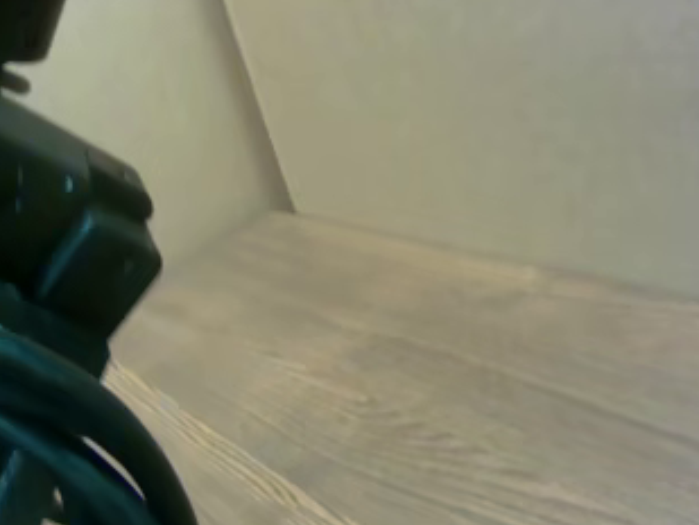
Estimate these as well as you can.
I need to know: is the spot at (89, 62) nearer the camera than the spot at (197, 170) is?
yep

Guess how far the spot at (329, 238) is from the lens.
42 inches

Which one is farther, camera-wise: the spot at (161, 62) or the spot at (546, 308)?
the spot at (161, 62)

Give me the range from the camera to the spot at (489, 157).
33 inches

What's the distance from my viewpoint to the spot at (252, 127)?
45 inches

